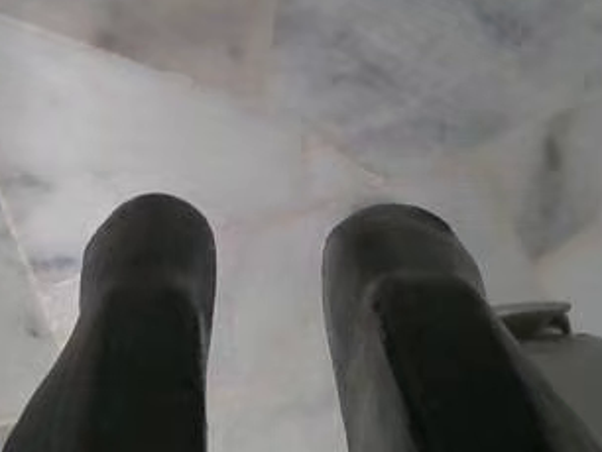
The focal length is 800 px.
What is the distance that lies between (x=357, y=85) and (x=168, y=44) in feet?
0.52

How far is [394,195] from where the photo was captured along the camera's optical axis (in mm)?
657

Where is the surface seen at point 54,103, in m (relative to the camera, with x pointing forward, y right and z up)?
(0.645, -0.204, 0.101)

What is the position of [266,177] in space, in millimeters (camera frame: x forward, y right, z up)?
(654, -29, 39)

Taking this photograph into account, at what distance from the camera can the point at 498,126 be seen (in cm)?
66.0

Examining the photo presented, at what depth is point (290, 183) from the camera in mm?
655

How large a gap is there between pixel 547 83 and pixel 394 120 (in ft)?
0.41

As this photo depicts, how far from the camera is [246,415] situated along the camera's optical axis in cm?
66.2

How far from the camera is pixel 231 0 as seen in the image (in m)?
0.65

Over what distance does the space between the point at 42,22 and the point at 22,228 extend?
0.17 metres

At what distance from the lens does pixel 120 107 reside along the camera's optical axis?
0.65 metres

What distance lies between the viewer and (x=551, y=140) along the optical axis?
0.66 meters

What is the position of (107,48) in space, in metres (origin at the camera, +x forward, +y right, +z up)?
(0.644, -0.159, 0.146)

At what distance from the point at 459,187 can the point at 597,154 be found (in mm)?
111

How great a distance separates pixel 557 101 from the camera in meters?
0.66

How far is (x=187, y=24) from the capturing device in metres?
0.65

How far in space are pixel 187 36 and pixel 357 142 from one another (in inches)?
6.39
